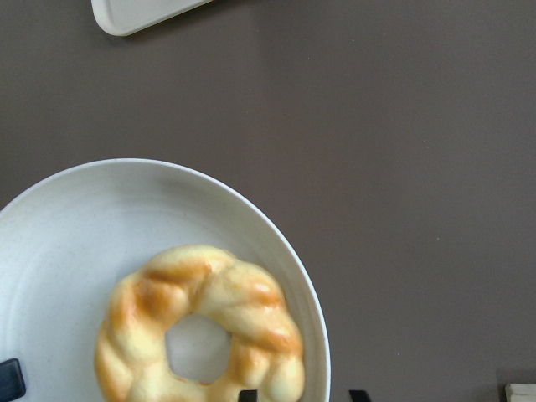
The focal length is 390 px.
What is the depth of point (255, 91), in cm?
38.1
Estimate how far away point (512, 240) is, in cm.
31.7
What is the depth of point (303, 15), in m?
0.361
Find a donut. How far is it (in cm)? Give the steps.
Pixel: (202, 280)
Opposite edges: (101, 323), (295, 323)
Apparent size = 295 - 101 = 194 px
True size ≈ 10.9 cm
Depth = focal length × true size / apparent size = 390 × 10.9 / 194 = 21.9 cm
